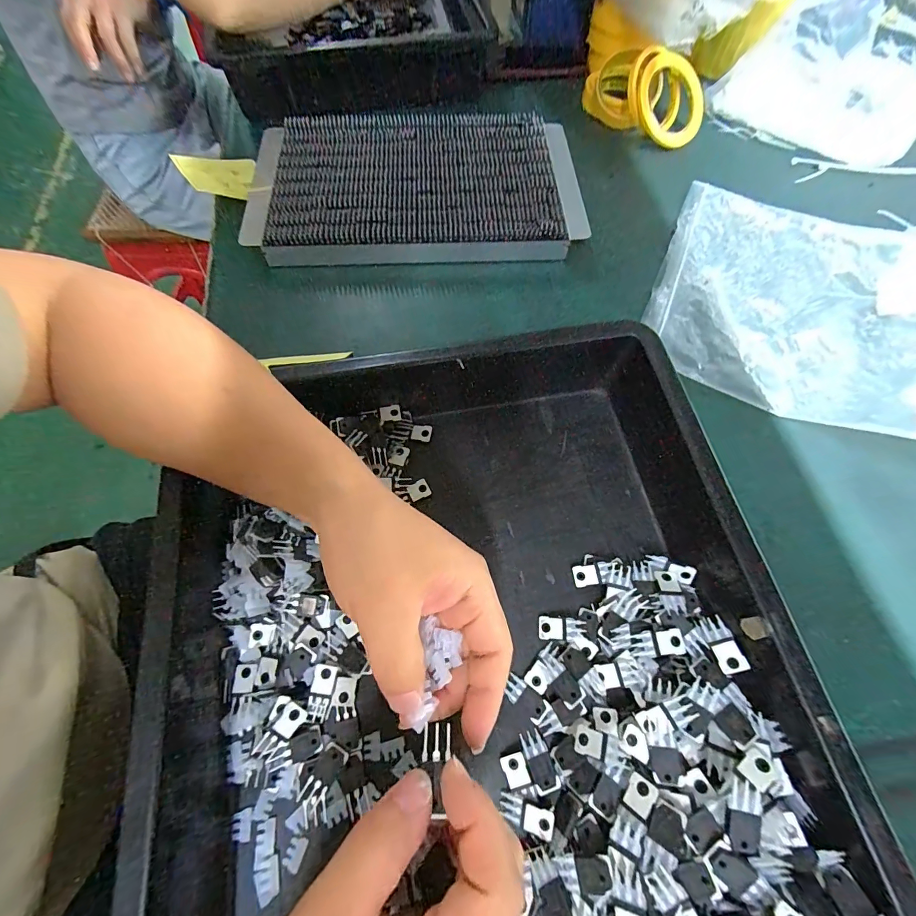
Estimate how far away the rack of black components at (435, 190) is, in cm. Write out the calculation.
Opposite edges: (248, 196), (580, 190)
Actual span ≈ 39.3 cm
Span in pixels = √((580 - 248)² + (196 - 190)²) = 332 px
Focal length ≈ 400 px
Distance = focal length · actual span / span in pixels = 400 · 39.3 / 332 = 47.3 cm
